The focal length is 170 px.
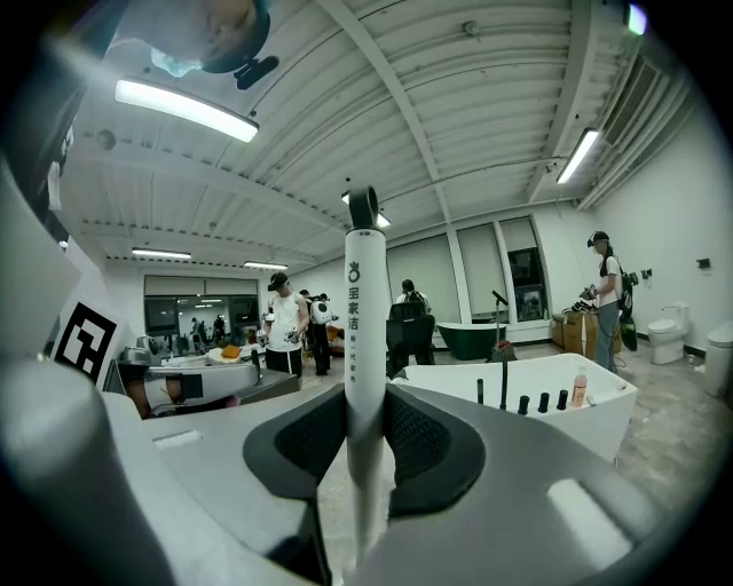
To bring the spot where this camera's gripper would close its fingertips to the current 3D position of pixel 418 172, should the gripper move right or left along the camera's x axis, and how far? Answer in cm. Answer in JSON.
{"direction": "right", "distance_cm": 70.3}

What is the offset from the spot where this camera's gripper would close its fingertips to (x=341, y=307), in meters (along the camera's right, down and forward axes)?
(-0.676, 0.269, 4.529)

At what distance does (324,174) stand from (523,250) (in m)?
3.741

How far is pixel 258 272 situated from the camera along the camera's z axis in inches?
187.17

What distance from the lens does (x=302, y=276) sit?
213.25 inches

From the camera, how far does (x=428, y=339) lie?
1547 mm

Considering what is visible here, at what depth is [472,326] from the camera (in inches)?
105.40

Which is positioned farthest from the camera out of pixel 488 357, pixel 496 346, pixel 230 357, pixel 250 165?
pixel 230 357

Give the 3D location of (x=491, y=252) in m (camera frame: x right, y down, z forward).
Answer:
(2.500, -0.866, 2.974)

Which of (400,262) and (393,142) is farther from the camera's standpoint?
(400,262)

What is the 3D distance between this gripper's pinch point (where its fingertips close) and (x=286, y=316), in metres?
1.772

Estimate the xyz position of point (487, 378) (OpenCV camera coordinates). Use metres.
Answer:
(0.901, 0.621, 1.070)

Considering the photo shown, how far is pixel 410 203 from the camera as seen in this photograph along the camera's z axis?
275.7 cm

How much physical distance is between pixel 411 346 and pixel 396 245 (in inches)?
116.04

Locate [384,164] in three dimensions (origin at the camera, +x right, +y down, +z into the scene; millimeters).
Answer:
(211, -1616, 1821)

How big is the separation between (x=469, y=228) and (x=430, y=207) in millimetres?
999

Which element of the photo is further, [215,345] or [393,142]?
[215,345]

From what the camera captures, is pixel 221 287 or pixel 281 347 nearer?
pixel 281 347

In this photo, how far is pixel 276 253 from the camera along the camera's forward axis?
3875mm

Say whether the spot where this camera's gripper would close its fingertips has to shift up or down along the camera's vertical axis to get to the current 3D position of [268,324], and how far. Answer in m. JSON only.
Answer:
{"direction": "down", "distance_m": 0.255}

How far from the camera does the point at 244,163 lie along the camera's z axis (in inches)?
53.47

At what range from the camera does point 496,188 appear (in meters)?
2.260

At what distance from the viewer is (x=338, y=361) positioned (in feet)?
12.270

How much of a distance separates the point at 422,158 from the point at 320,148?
3.964 ft

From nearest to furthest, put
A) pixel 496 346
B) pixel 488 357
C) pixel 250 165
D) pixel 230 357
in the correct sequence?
pixel 250 165 < pixel 496 346 < pixel 488 357 < pixel 230 357

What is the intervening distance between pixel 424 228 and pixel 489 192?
1.431 meters

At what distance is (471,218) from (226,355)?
6597 mm
